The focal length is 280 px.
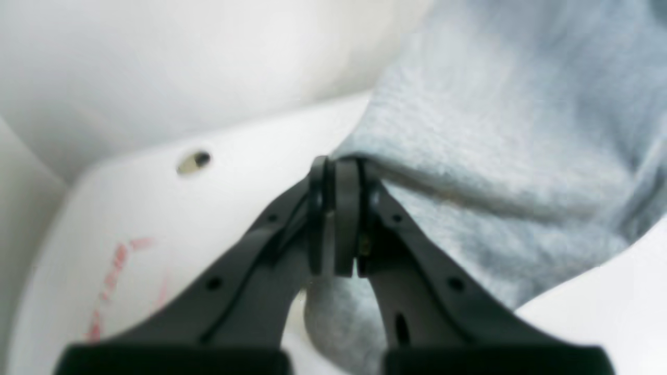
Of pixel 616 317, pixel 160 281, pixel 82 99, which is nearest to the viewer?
pixel 616 317

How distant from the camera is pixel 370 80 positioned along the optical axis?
54.2 centimetres

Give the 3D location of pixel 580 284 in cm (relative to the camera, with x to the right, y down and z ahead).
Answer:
(21.9, 8.5, 25.3)

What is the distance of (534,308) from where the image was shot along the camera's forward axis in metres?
0.248

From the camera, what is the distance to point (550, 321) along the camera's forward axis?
0.239 meters

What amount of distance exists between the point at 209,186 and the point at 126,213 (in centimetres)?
14.1

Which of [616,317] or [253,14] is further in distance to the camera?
[253,14]

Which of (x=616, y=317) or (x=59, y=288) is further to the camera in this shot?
(x=59, y=288)

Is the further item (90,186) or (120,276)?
(90,186)

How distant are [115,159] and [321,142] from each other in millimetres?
438

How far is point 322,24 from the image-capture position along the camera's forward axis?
0.460 metres

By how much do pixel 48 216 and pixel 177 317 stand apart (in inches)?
27.81

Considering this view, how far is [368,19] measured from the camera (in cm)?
46.5

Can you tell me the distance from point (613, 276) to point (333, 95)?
0.475m

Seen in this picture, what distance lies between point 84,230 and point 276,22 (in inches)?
17.91

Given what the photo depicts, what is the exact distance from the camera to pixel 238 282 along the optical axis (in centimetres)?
6.2

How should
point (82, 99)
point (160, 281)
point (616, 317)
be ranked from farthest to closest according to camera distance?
point (82, 99) > point (160, 281) > point (616, 317)

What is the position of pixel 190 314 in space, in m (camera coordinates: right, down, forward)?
(-0.029, 0.024, 0.054)

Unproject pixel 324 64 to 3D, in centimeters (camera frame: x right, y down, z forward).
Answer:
(-2.5, -22.5, 50.7)

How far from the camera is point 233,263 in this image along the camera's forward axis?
6.7cm

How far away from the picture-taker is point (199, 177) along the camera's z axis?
48.0 centimetres

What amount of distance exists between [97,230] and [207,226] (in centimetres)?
20.2

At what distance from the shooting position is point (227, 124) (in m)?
0.561
